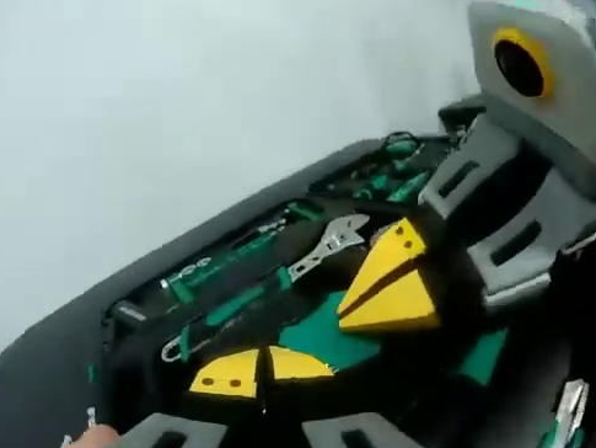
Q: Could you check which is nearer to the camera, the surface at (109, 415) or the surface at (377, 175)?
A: the surface at (109, 415)
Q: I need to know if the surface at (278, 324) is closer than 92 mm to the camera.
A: nope
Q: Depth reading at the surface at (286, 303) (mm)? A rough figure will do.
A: 158 mm
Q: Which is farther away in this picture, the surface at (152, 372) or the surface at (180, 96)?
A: the surface at (180, 96)
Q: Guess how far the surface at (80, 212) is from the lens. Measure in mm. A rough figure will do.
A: 359 mm
